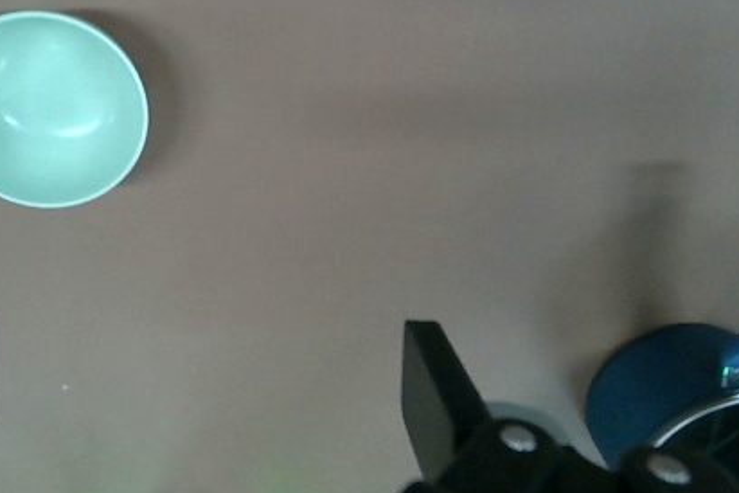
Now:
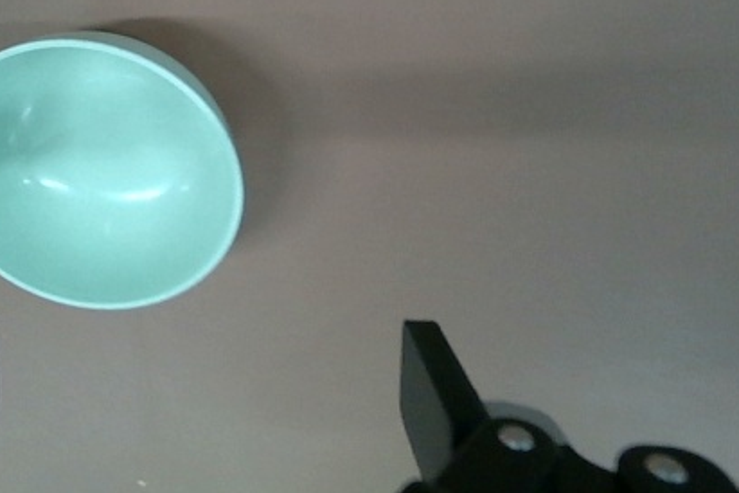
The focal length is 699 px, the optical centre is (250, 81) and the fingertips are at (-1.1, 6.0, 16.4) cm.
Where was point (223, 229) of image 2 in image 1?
[131, 153]
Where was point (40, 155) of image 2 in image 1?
[8, 101]
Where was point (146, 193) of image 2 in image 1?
[79, 130]
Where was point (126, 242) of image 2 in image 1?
[62, 163]
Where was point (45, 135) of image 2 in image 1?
[13, 87]
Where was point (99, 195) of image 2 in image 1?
[47, 131]
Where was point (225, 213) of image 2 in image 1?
[134, 142]
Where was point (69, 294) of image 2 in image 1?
[20, 196]
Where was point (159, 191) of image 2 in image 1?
[88, 129]
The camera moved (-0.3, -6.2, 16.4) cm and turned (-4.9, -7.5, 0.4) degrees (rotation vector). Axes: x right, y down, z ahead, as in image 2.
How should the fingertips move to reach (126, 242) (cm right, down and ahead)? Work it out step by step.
In image 1: (62, 163)
Lens distortion: small
Without the rotation = (62, 163) rotated by (4.9, 7.5, -0.4) degrees = (159, 102)
Disparity in y = 102 - 242 = -140 px
Pixels from centre = 102 - 81 = 21 px
Depth = (focal length * move down - pixels from centre * move ahead) / disparity = (699 * (-6.2) - 21 * 16.4) / (-140) = (-4333.8 - 344.4) / (-140) = -4678.2 / (-140) = 33.4 cm
Right of the camera = (x - centre x) * depth / focal length = (126 - 250) * 33.4 / 699 = -5.9 cm
Down from the camera = (y - centre y) * depth / focal length = (242 - 81) * 33.4 / 699 = 7.7 cm
Offset = (right, down, depth) - fingertips = (-5.9, 7.7, 33.4) - (-1.1, 6.0, 16.4) = (-4.8, 1.7, 17.0) cm
Between the fingers? no
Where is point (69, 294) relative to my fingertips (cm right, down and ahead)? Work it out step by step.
In image 1: (20, 196)
Lens distortion: small
Without the rotation = (20, 196) rotated by (4.9, 7.5, -0.4) degrees = (120, 134)
Disparity in y = 134 - 294 = -160 px
Pixels from centre = 134 - 81 = 53 px
Depth = (focal length * move down - pixels from centre * move ahead) / disparity = (699 * (-6.2) - 53 * 16.4) / (-160) = (-4333.8 - 869.2) / (-160) = -5203 / (-160) = 32.5 cm
Right of the camera = (x - centre x) * depth / focal length = (69 - 250) * 32.5 / 699 = -8.4 cm
Down from the camera = (y - centre y) * depth / focal length = (294 - 81) * 32.5 / 699 = 9.9 cm
Offset = (right, down, depth) - fingertips = (-8.4, 9.9, 32.5) - (-1.1, 6.0, 16.4) = (-7.3, 3.9, 16.1) cm
Between the fingers? no
